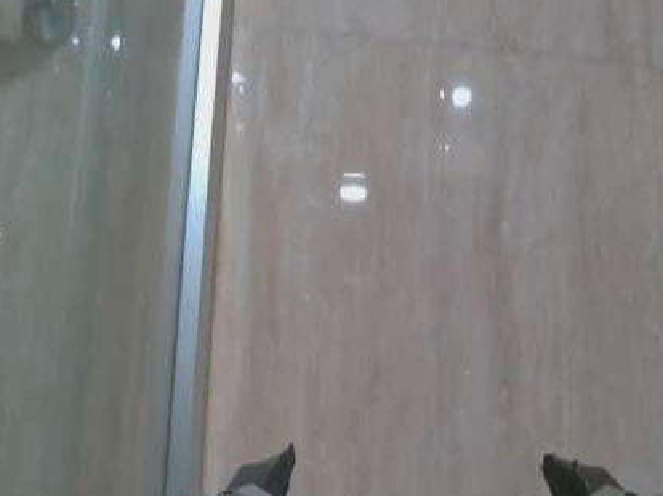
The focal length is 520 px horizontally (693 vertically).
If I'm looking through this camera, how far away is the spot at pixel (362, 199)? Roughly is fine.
Looks like 66 cm.
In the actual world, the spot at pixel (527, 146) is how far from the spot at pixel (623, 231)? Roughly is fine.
Somewhere around 15 cm.
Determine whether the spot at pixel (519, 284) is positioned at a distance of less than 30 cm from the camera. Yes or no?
no
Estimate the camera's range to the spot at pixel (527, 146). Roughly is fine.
67 cm or so.
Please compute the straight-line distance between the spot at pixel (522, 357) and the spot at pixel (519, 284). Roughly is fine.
Best guess: 7 cm.
